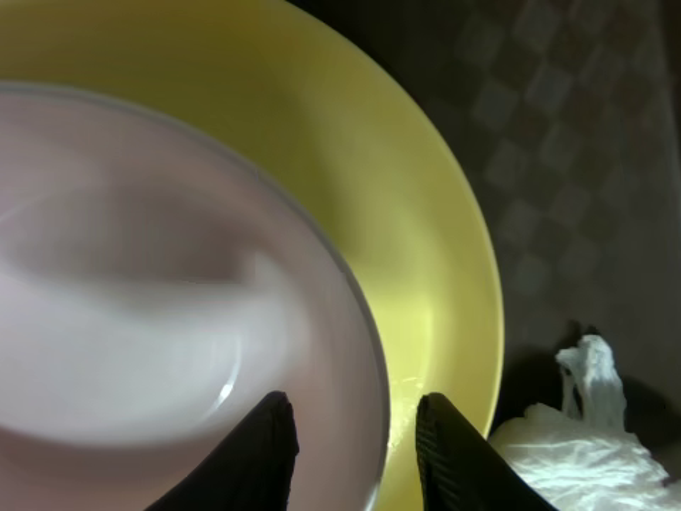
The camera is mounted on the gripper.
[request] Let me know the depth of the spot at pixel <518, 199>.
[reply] Around 13.4 cm.
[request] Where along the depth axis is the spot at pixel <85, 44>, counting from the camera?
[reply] Around 10.6 cm.
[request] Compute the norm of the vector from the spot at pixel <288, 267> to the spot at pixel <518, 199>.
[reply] Around 7.0 cm.
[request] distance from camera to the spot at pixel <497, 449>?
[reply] Around 13.5 cm.
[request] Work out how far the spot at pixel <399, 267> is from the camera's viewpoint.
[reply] Around 12.6 cm.
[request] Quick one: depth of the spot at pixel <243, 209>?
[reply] Around 11.6 cm.
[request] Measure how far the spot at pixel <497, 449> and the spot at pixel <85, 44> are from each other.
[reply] Around 15.2 cm.
